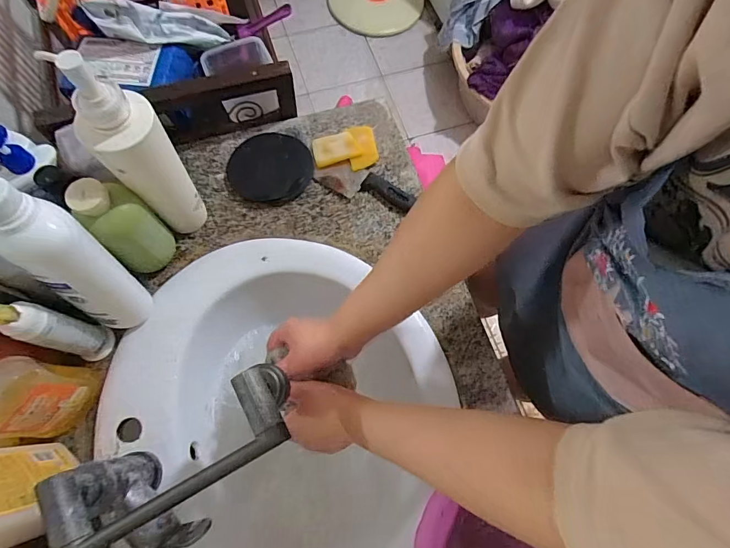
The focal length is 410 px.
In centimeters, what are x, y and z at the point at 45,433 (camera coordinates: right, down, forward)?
(-36.4, 18.1, 47.1)

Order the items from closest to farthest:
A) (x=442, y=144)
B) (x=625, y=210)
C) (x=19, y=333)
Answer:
(x=625, y=210)
(x=19, y=333)
(x=442, y=144)

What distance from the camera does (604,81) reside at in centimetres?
23.6

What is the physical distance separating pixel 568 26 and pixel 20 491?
1.910 feet

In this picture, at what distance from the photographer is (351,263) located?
583 millimetres

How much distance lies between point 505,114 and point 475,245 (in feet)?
0.370

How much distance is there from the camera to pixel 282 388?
1.303 ft

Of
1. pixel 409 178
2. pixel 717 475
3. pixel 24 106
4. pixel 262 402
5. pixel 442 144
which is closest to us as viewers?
pixel 717 475

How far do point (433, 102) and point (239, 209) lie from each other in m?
1.172

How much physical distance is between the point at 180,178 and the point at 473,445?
45.1 cm

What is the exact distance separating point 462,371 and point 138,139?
46.2cm

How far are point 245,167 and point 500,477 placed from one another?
54.0cm

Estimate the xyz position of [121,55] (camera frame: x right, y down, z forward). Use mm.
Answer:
(-360, -322, 610)

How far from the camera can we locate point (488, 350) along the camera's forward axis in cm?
56.1

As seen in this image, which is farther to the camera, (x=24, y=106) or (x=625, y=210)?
(x=24, y=106)

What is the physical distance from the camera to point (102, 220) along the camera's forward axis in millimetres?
454

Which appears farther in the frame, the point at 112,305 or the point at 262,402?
the point at 112,305

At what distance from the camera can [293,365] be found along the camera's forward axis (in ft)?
1.534

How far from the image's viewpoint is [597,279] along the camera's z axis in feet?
1.240

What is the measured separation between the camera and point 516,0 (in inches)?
45.29

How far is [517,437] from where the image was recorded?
0.313 m

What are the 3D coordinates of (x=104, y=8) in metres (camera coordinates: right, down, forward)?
(-0.360, -0.366, 0.571)

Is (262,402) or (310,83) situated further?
(310,83)
